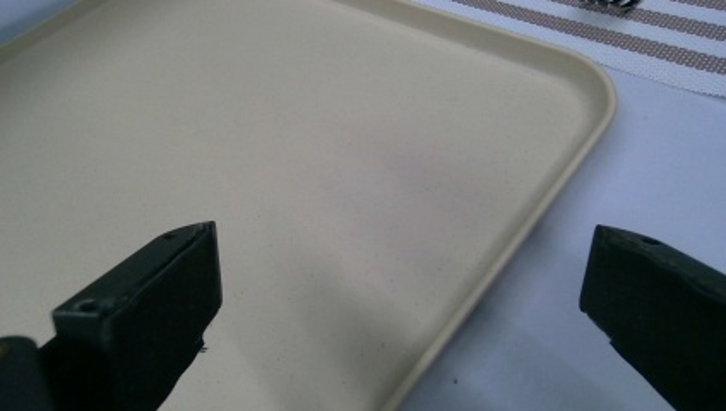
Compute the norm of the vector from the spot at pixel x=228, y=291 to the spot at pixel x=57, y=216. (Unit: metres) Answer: 0.115 metres
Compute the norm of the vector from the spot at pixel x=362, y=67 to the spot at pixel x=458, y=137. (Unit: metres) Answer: 0.072 metres
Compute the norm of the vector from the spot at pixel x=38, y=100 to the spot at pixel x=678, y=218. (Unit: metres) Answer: 0.365 metres
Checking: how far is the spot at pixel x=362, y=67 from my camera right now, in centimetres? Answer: 20.3 centimetres
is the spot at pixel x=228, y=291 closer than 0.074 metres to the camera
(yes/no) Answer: no
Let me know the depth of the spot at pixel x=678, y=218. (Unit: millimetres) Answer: 133 millimetres
